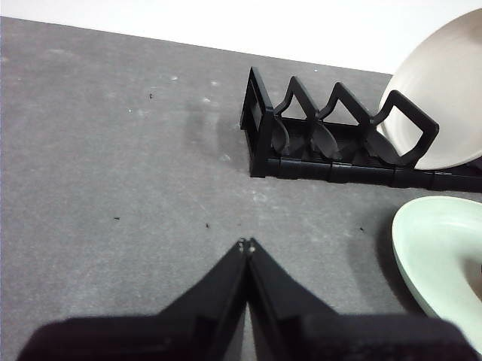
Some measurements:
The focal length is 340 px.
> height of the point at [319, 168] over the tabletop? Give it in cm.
It's 1.6 centimeters up.
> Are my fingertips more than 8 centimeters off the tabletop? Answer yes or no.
Yes.
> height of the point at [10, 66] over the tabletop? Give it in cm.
It's 0.0 centimeters up.
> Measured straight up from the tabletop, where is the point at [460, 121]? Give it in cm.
Its height is 7.6 centimeters.
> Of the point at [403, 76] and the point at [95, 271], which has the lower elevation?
The point at [95, 271] is lower.
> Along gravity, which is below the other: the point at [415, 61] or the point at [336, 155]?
It's the point at [336, 155].
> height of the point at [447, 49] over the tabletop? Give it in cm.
It's 12.9 centimeters up.
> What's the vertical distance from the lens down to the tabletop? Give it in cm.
It's 20.6 centimeters up.
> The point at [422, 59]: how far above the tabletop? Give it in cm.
Its height is 11.0 centimeters.
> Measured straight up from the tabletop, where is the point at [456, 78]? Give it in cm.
It's 10.7 centimeters up.
